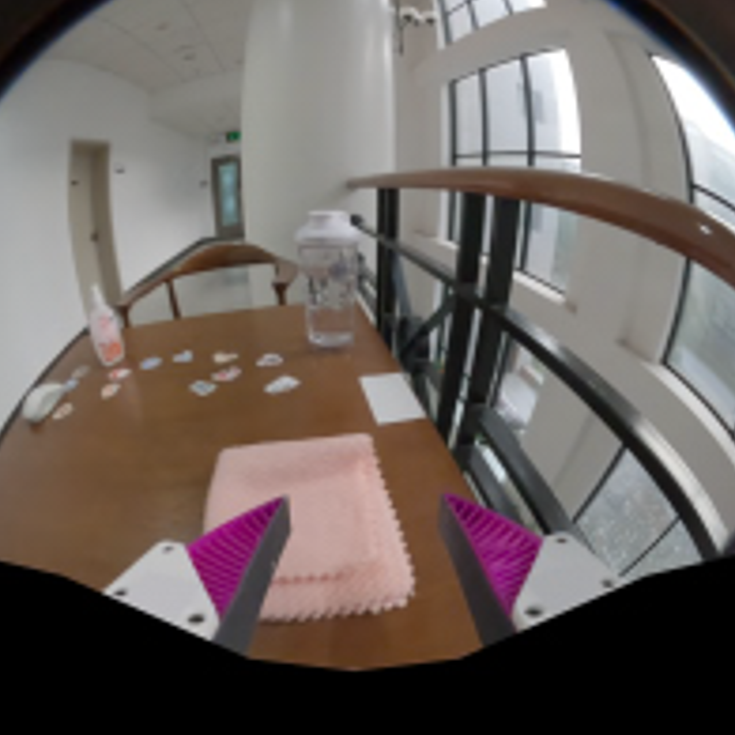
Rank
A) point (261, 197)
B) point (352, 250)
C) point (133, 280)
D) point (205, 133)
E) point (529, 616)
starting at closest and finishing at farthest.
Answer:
point (529, 616) → point (352, 250) → point (261, 197) → point (133, 280) → point (205, 133)

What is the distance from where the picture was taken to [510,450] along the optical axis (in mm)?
476

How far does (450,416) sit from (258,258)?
92.7 centimetres

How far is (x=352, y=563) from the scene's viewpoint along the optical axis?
0.206 metres

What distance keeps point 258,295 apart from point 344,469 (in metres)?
1.728

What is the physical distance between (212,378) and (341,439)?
262mm

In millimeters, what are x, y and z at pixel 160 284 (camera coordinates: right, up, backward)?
(-790, 323, -1054)

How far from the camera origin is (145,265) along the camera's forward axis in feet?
12.025

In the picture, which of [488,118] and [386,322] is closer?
[386,322]

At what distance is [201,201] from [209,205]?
21.0cm

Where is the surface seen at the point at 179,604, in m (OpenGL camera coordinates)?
(-0.049, -0.063, -0.058)

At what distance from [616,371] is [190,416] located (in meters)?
3.095

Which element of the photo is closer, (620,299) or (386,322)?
(386,322)

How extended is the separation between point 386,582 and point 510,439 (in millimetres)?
376

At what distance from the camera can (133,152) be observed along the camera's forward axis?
2.766 m

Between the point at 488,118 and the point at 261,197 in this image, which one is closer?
the point at 261,197

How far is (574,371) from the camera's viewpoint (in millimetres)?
309

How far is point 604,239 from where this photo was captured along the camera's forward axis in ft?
7.163

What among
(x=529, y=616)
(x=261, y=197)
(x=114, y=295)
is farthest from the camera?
(x=114, y=295)

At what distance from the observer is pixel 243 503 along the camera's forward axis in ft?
0.828

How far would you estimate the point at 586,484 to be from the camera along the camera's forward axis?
2.334 metres

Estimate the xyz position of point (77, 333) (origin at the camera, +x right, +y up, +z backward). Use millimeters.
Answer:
(-2802, 346, -2222)

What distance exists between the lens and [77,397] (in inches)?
15.04
